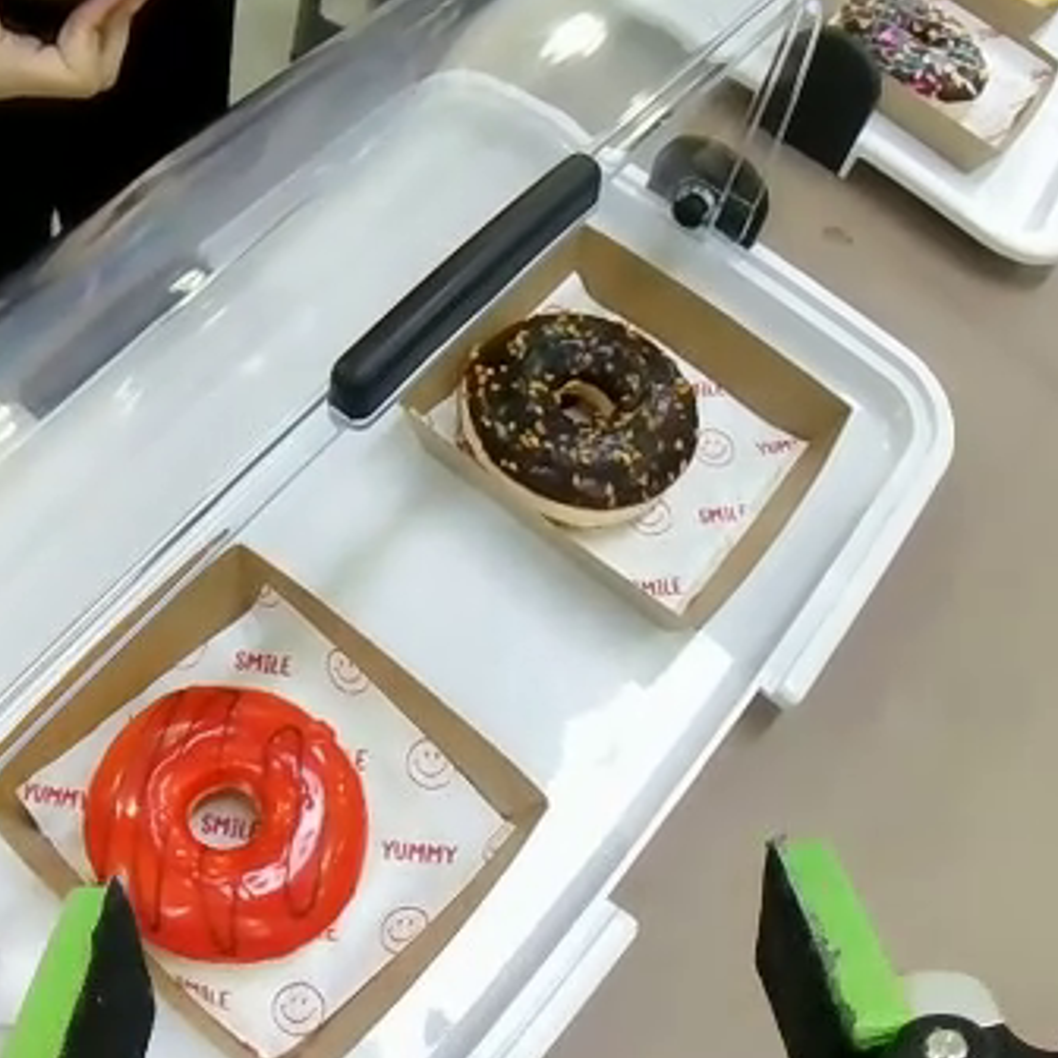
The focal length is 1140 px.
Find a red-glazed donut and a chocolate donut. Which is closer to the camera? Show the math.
Red-glazed donut: at (253, 902), depth ~ 34.3 cm
Chocolate donut: at (574, 404), depth ~ 44.9 cm
Comparison: 34.3 < 44.9
Closer to the camera: red-glazed donut
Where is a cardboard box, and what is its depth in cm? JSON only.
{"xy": [653, 300], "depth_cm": 48.0}
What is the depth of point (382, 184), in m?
0.286
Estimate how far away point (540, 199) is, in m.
0.262
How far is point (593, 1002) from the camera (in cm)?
37.6
